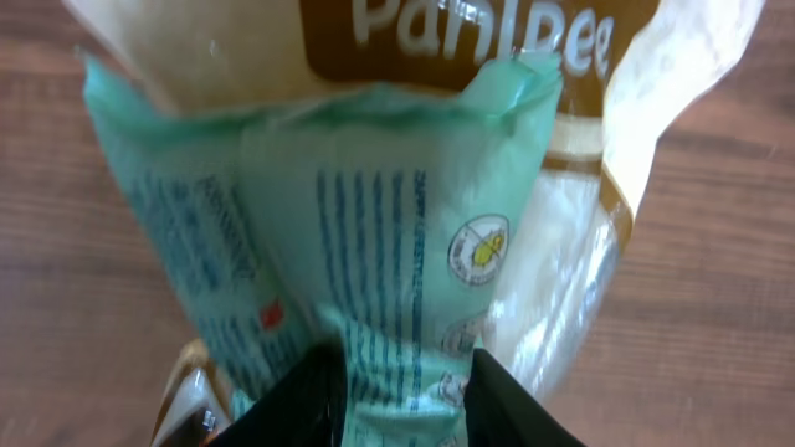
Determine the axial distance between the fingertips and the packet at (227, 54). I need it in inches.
about 1.7 in

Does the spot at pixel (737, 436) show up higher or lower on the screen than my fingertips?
lower

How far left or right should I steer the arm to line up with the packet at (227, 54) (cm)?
left 4.4 cm

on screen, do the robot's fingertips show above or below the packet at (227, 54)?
below

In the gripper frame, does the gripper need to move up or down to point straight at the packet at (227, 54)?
up

